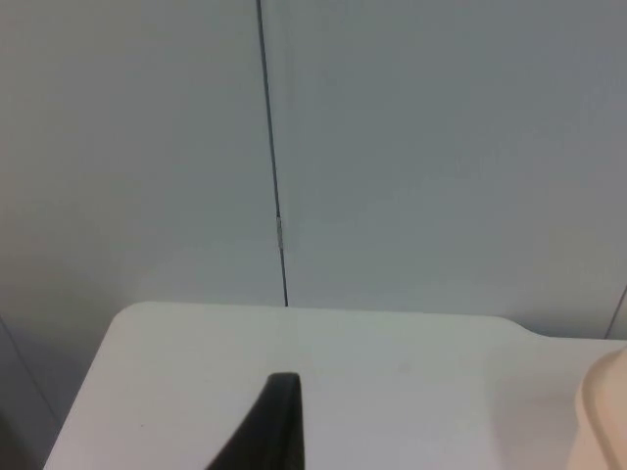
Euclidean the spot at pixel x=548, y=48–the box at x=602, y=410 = 0.303 meters.
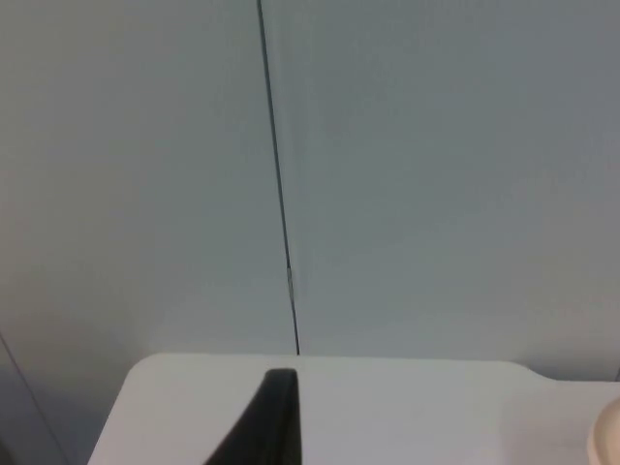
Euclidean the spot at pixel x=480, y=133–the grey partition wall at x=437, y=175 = 0.059 meters.
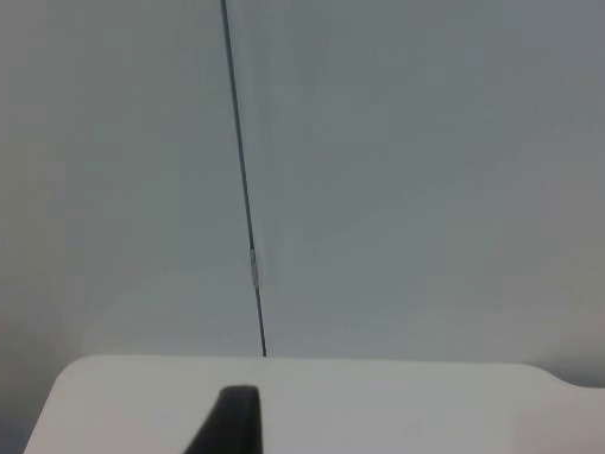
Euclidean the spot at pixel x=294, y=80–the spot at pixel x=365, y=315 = 0.264 meters.
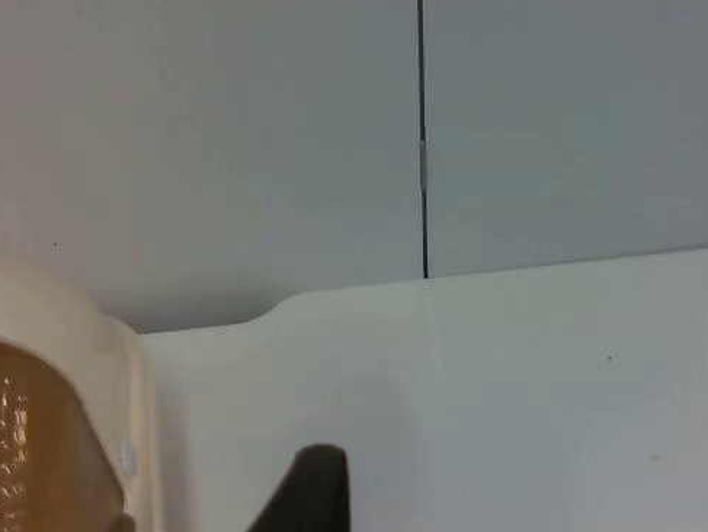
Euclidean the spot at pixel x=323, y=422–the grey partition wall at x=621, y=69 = 0.332 meters.
